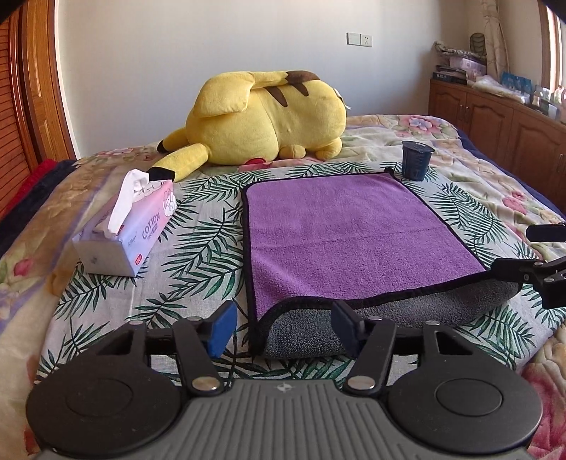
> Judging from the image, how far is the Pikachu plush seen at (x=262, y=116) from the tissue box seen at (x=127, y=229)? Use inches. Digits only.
15.4
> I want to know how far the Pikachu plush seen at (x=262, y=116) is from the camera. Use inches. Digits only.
20.3
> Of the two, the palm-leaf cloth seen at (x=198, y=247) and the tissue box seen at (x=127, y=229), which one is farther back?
palm-leaf cloth
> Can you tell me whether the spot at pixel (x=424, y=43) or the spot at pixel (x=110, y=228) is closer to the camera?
spot at pixel (x=110, y=228)
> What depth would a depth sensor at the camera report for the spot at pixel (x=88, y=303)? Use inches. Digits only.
9.0
